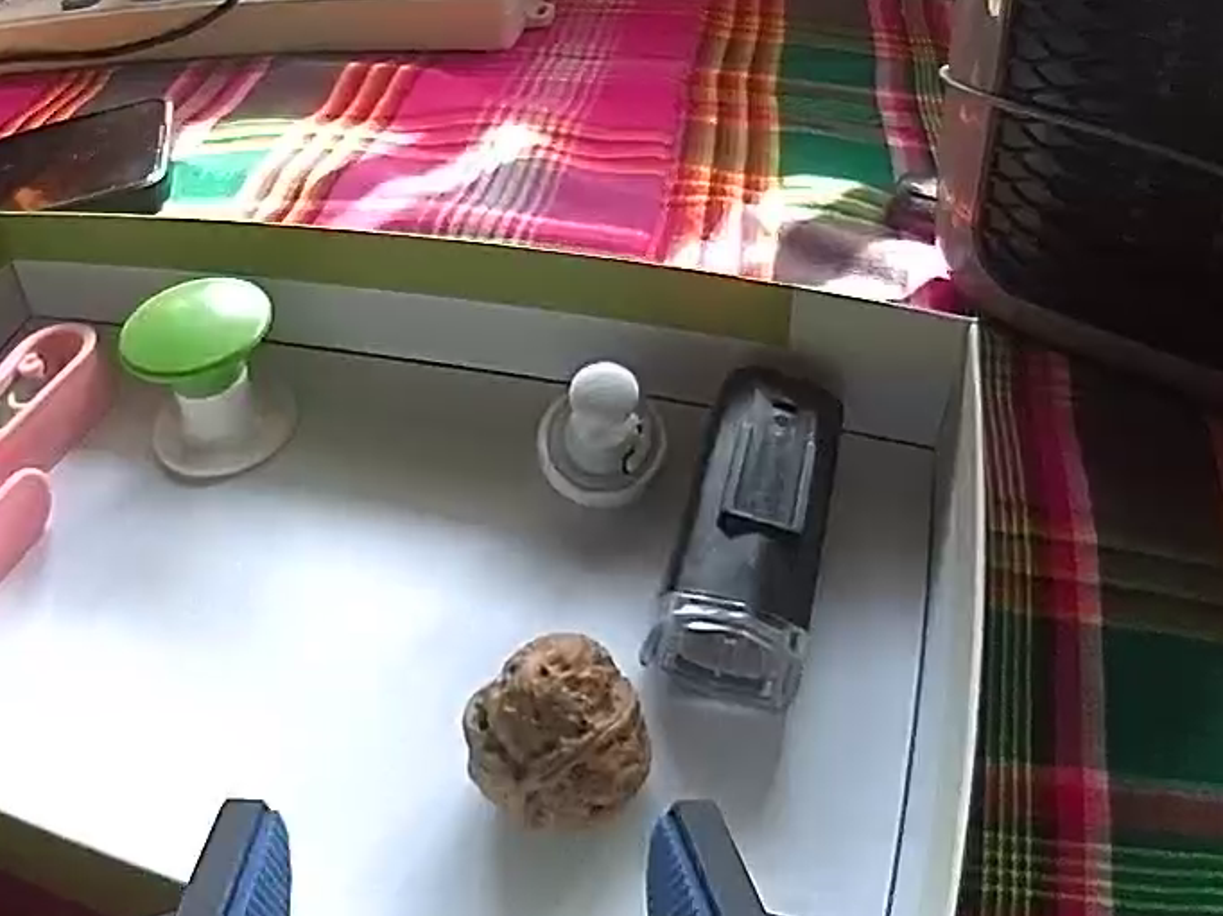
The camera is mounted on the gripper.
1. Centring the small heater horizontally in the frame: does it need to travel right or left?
left
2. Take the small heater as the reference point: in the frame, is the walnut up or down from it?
down
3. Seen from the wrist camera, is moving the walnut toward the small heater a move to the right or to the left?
right
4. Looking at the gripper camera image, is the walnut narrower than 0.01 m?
no
